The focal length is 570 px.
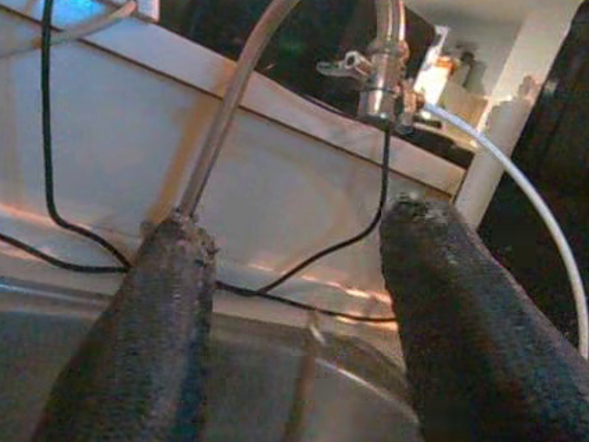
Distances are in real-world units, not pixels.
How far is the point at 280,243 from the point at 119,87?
262mm

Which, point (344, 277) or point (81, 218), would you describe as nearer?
point (81, 218)

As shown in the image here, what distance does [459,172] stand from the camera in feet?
2.416

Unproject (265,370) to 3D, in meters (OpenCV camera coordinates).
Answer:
(-0.031, 0.152, 0.570)

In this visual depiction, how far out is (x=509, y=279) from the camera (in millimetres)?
77

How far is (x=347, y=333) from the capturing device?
0.682m

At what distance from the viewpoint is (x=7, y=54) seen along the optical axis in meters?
0.436

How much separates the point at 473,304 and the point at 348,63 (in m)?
0.304

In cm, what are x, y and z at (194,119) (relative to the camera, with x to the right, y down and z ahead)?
(-9.9, -10.0, 54.2)

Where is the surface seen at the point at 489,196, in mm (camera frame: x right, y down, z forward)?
(215, -28, 633)

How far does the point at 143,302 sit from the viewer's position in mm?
71

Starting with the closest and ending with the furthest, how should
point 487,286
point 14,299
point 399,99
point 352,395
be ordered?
point 487,286 → point 399,99 → point 14,299 → point 352,395

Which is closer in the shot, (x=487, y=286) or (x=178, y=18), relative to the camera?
(x=487, y=286)

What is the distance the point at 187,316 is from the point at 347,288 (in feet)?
2.224

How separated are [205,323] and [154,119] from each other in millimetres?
473

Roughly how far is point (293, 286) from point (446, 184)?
0.239 meters

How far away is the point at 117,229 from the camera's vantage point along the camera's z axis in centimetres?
54.1

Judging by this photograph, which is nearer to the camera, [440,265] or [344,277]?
[440,265]

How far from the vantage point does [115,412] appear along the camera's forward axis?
0.058 meters

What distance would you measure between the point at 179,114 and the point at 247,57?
0.304 feet

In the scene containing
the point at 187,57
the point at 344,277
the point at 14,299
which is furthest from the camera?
the point at 344,277

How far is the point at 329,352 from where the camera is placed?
0.607 meters

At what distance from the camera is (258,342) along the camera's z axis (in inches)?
22.22
